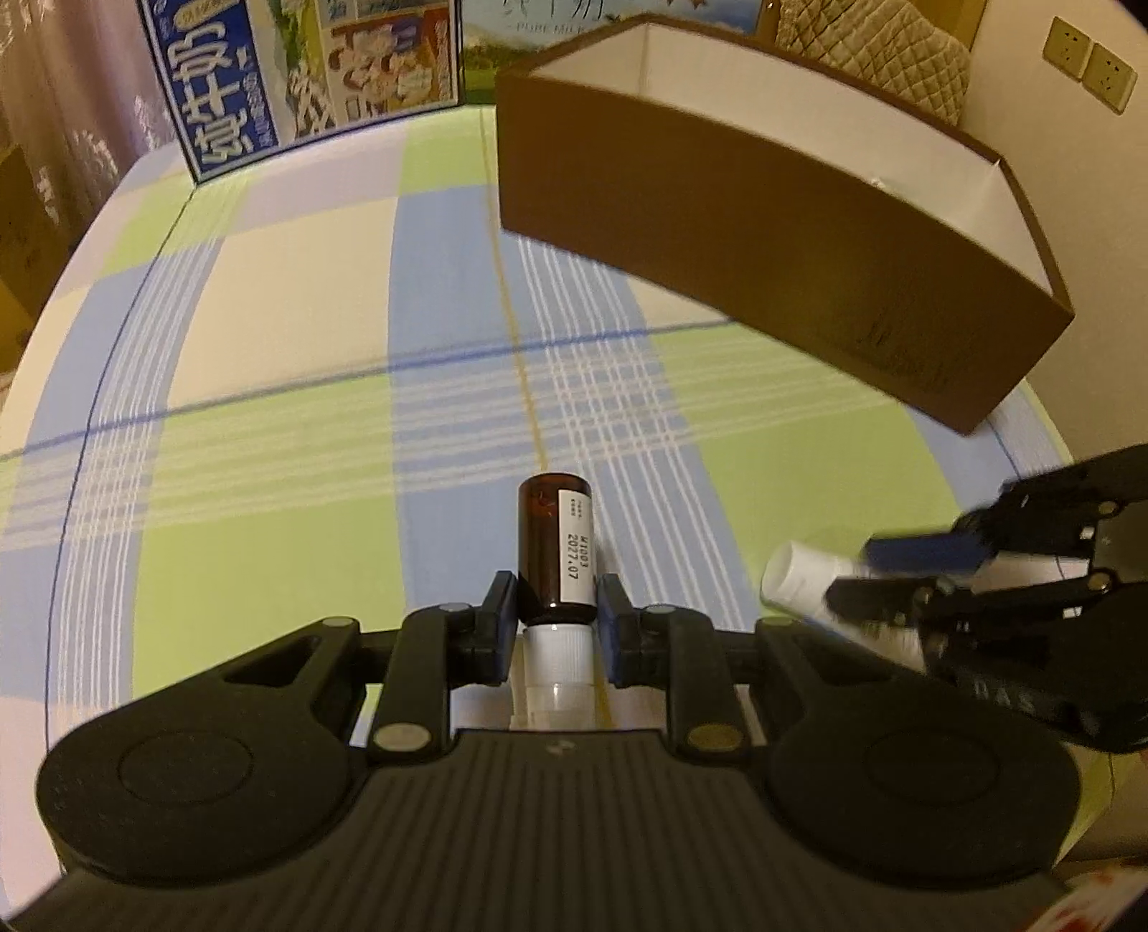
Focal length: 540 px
Question: Seen from the camera, does the small amber vial have to move closer or farther to get over to the brown cardboard box seen at (719,166)?
1) farther
2) closer
Answer: 1

Question: Is the width of the small amber vial over 1 cm?
1) No
2) Yes
Answer: 2

